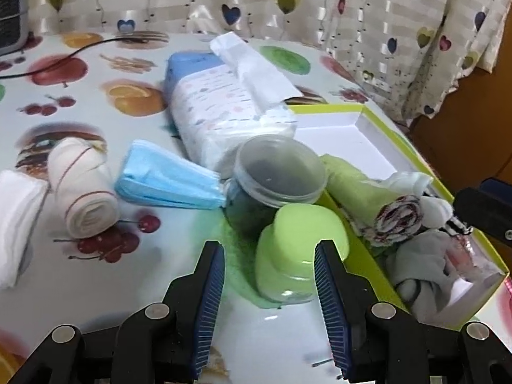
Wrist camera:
**gripper aperture needed for the blue mask seen at (157, 176)? Give it in centimeters. Number only.**
3.9

**Tell me how far into the scene the white roll seen at (79, 176) sits, measured from the camera. Give it in centimeters. Number only.**
19.4

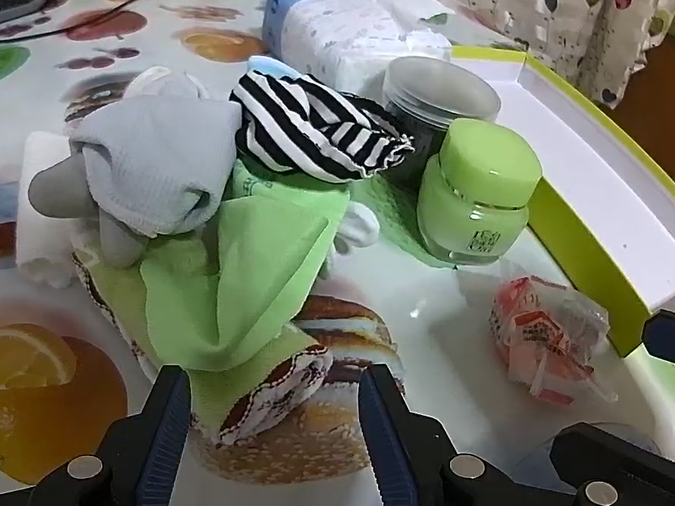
**Tell me how far into the scene the black-and-white striped cloth seen at (304, 126) sits, measured from the camera. Give it in centimeters. Number only.**
17.7

